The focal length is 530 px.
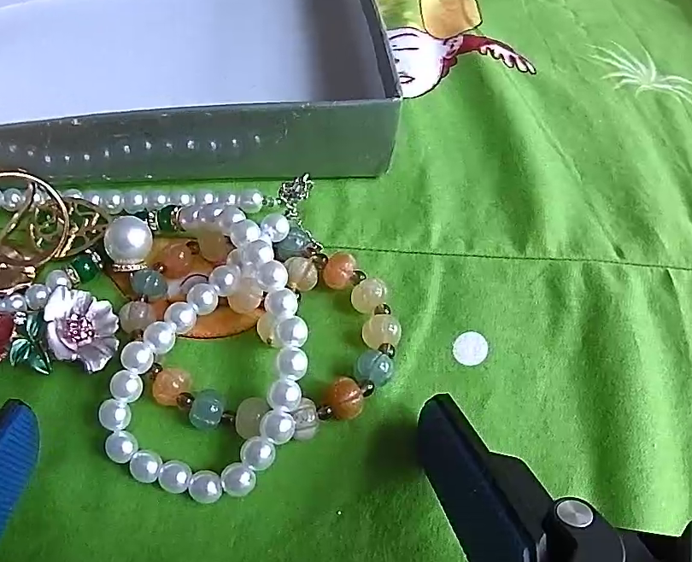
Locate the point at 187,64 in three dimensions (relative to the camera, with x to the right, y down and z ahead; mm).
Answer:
(-62, -90, 197)

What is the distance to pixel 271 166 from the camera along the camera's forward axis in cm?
16.0

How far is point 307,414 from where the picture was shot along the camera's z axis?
0.12 m

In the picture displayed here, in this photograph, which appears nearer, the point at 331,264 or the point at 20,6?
the point at 331,264

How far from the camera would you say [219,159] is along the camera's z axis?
15.5 centimetres

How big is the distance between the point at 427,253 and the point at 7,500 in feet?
0.41

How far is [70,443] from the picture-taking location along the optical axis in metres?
0.11

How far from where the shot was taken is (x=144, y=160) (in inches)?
5.96

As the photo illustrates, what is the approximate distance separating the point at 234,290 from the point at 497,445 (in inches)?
3.03

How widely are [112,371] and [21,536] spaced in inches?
1.95

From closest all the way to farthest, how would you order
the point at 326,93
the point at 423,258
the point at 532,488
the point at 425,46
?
1. the point at 532,488
2. the point at 423,258
3. the point at 326,93
4. the point at 425,46

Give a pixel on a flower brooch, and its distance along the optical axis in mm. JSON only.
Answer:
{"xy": [81, 327], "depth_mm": 120}

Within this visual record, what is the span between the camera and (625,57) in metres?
0.24

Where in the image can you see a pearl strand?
(218,353)

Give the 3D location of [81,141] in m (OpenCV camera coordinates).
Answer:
(-0.079, -0.043, 0.142)

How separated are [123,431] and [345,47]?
0.17m

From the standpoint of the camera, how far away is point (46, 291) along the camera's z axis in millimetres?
129

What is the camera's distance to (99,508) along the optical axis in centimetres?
10.5

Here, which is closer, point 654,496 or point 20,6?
point 654,496
